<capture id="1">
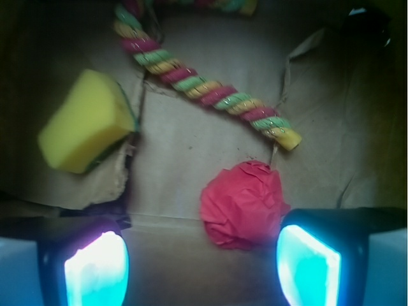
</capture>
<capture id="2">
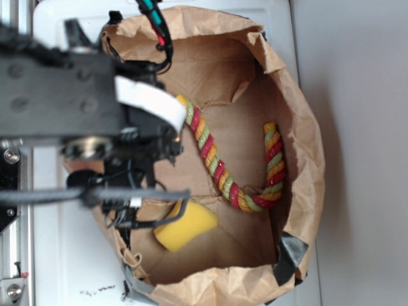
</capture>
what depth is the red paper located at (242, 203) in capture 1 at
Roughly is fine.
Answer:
It's roughly 0.12 m from the lens.
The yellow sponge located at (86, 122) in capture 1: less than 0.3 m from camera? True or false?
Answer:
true
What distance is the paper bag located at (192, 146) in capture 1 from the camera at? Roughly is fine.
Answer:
Roughly 0.16 m from the viewpoint.
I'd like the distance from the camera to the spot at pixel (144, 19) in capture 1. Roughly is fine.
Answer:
About 0.14 m from the camera.
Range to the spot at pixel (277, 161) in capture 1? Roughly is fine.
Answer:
Maybe 0.16 m.
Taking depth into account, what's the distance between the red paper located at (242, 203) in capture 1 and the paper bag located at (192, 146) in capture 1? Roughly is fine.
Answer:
Around 0.06 m, point to point.
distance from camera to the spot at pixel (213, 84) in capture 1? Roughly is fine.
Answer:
0.14 m, roughly.
